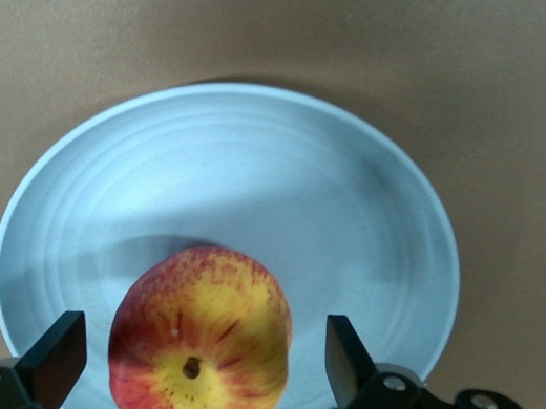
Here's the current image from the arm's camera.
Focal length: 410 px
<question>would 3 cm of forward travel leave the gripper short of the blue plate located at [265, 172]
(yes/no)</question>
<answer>No</answer>
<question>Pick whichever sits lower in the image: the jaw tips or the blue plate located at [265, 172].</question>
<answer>In the image, the jaw tips appear lower than the blue plate located at [265, 172].</answer>
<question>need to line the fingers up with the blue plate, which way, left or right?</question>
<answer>From the hand's current position, the blue plate is to the right.</answer>
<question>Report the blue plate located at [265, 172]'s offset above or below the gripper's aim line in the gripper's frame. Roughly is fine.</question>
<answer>The gripper's vertical error to the blue plate located at [265, 172], expressed in its own frame, is 7 cm up.</answer>
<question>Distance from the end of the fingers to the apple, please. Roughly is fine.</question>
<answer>The distance separating the apple from the fingertips is 3 cm.</answer>
